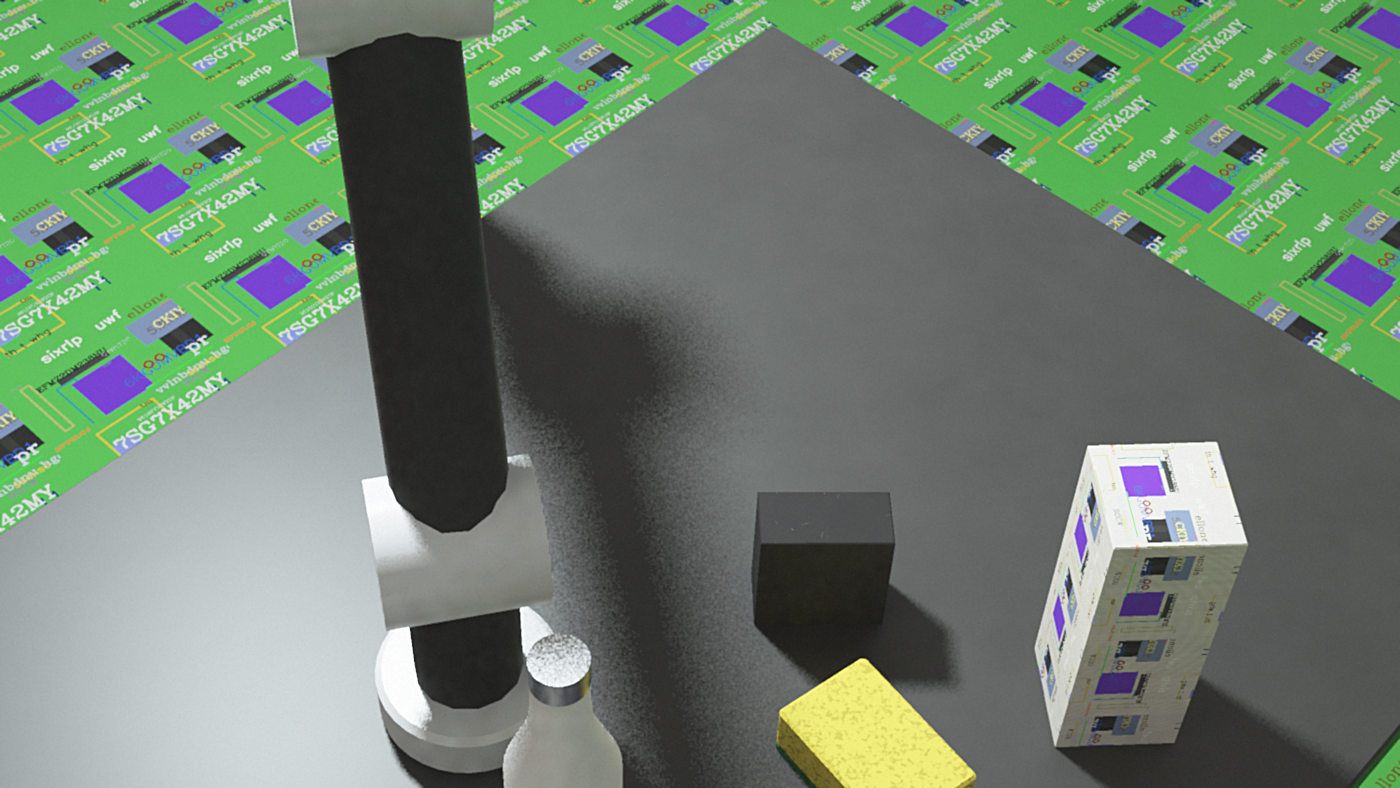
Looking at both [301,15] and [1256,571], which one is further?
[1256,571]

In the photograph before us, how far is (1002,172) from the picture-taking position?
154.3 cm

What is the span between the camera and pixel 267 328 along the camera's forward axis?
2.689m

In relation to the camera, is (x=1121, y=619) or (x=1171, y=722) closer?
(x=1121, y=619)

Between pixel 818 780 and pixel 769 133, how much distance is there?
57.9 cm

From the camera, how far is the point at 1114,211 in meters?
2.889

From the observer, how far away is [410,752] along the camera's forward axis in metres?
1.180

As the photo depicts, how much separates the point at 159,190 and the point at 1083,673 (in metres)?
2.018

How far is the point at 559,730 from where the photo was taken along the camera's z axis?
0.976m

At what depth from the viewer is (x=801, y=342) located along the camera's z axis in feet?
4.654

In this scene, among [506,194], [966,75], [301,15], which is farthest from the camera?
[966,75]

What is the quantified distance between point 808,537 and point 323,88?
78.43 inches

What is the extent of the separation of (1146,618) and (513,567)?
1.129ft

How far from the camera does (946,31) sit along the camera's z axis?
3151 millimetres

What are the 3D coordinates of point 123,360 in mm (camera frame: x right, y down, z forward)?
(-746, -43, 2644)

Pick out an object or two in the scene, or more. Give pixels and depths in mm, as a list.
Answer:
- box [821,558]: 1208 mm

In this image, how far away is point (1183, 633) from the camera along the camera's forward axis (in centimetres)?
112.4

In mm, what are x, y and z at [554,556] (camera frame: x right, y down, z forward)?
(-92, 102, 1288)
